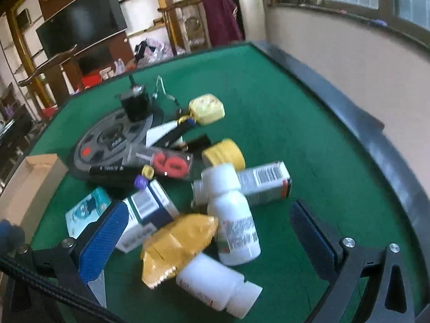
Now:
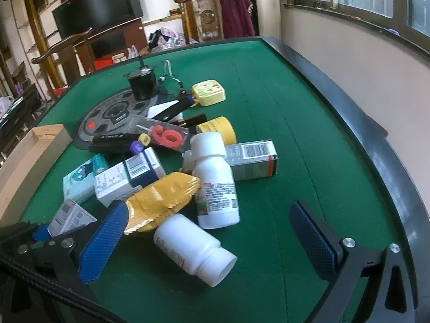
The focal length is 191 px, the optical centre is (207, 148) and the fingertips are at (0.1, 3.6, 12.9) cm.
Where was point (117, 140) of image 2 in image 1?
[118, 172]
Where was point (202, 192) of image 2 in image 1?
[221, 231]
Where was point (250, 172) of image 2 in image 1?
[264, 197]
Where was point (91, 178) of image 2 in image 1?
[96, 216]
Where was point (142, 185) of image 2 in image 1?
[155, 225]
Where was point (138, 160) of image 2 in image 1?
[145, 196]
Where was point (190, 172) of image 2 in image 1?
[204, 207]
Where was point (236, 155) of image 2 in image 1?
[248, 182]
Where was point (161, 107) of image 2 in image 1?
[160, 132]
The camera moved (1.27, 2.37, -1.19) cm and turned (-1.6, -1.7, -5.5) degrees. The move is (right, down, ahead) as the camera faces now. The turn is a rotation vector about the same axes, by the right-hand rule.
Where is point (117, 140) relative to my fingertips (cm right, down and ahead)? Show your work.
Same point in image 1: (118, 172)
Lens distortion: too large to triangulate
Depth by eye ≈ 22.5 cm
Right of the camera ≈ -11.5 cm
Down from the camera ≈ -1.1 cm
Offset = (right, down, depth) − fingertips = (-11.5, -1.1, 22.5) − (0.1, 3.6, 12.9) = (-11.6, -4.7, 9.6) cm
Between the fingers? no
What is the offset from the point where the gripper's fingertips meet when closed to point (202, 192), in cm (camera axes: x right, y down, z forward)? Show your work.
Same point in image 1: (221, 231)
Lens distortion: too large to triangulate
Depth by eye ≈ 14.3 cm
Right of the camera = (x − centre x) × depth / focal length = (202 − 207) × 14.3 / 191 = -0.4 cm
Down from the camera = (y − centre y) × depth / focal length = (192 − 148) × 14.3 / 191 = 3.3 cm
Offset = (right, down, depth) − fingertips = (-0.4, 3.3, 14.3) − (0.1, 3.6, 12.9) = (-0.5, -0.3, 1.4) cm
Between the fingers? maybe
